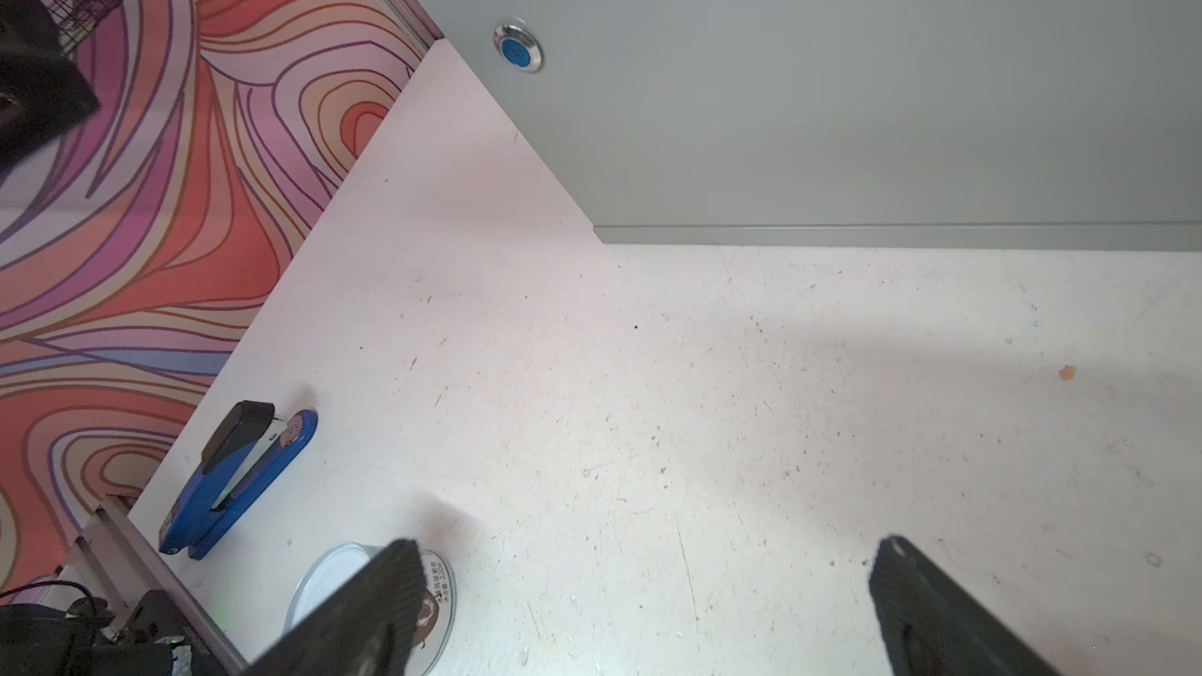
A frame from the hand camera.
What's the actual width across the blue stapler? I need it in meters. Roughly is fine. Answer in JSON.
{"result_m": 0.06}
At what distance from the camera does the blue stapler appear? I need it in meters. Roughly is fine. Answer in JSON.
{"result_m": 0.42}
